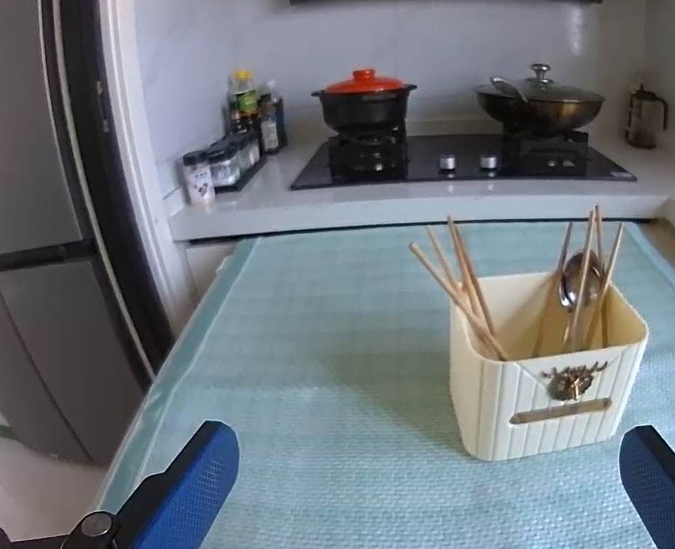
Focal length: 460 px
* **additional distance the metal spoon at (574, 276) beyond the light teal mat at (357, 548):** 7.5cm
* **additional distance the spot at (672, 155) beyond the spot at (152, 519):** 91.6cm
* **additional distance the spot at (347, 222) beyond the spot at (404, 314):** 25.1cm
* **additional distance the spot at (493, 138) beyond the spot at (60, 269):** 24.7cm
